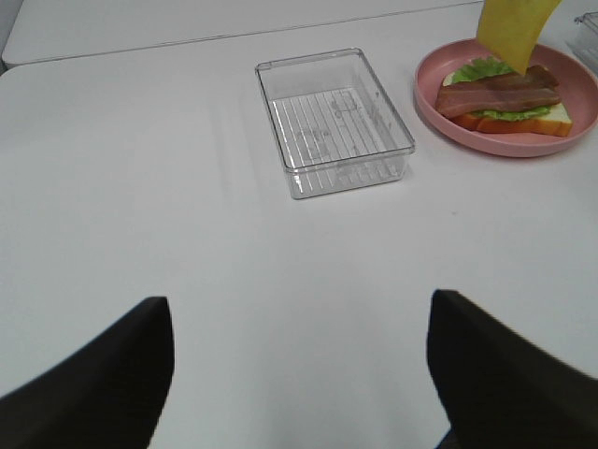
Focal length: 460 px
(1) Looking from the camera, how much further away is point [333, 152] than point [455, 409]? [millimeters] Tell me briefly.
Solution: By about 420mm.
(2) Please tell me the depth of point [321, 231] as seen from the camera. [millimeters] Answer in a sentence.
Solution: I'd estimate 451mm.
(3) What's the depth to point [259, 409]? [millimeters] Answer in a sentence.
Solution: I'd estimate 343mm.
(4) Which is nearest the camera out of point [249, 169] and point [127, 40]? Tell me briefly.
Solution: Point [249, 169], by the look of it.
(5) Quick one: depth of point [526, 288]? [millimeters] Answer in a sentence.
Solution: The depth is 403mm.
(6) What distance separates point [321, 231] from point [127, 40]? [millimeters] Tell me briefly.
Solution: About 457mm, straight-line.
